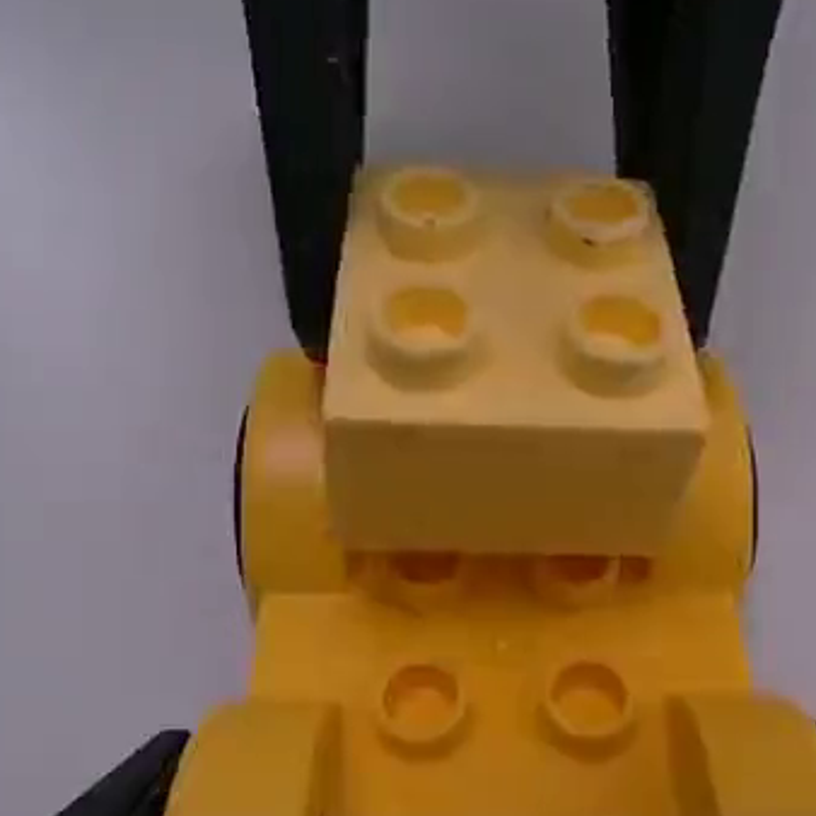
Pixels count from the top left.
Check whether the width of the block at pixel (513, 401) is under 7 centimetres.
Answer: Yes.
